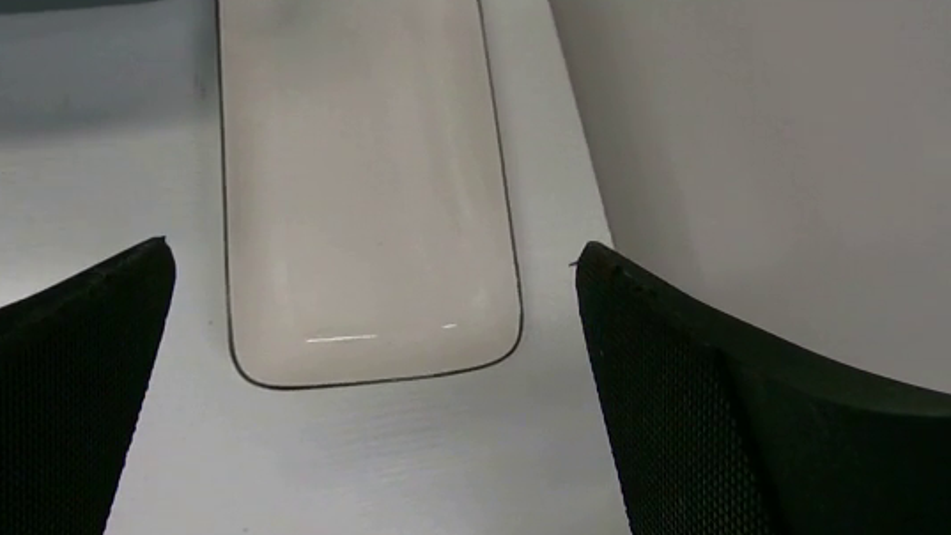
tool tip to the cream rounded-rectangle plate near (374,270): 25 cm.
